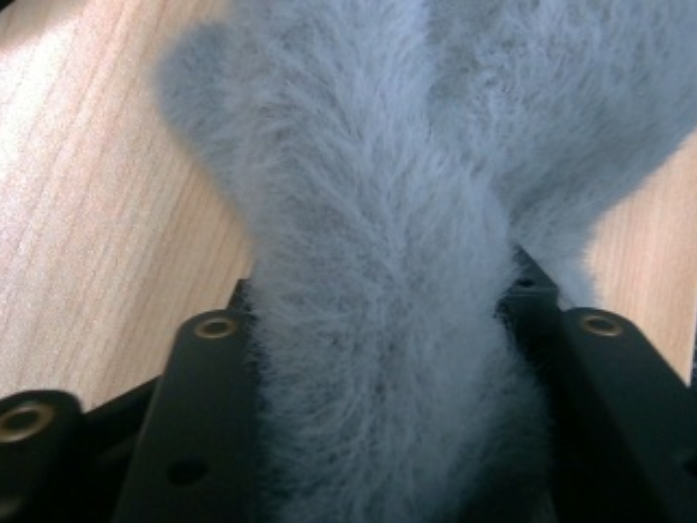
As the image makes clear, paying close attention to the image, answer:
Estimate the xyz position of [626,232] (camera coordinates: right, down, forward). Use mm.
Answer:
(87, -9, 148)

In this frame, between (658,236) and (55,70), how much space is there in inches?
6.89

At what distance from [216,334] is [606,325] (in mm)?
64

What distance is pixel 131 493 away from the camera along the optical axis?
0.048m

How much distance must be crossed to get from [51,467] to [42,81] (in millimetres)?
88

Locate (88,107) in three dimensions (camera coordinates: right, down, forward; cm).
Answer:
(-5.8, -3.4, 10.5)

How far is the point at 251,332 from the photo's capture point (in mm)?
77

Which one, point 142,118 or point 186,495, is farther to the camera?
point 142,118

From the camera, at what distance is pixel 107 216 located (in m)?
0.103

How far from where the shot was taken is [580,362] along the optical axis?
67 mm

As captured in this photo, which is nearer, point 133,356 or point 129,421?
point 129,421

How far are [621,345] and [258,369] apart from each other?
2.15 inches

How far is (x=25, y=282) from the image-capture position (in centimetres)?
9.7

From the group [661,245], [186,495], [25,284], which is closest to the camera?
[186,495]

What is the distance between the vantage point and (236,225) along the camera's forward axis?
111 mm

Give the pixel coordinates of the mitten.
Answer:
(377, 219)

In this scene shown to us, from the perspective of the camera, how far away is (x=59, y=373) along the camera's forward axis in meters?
0.097

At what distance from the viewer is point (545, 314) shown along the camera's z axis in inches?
3.14
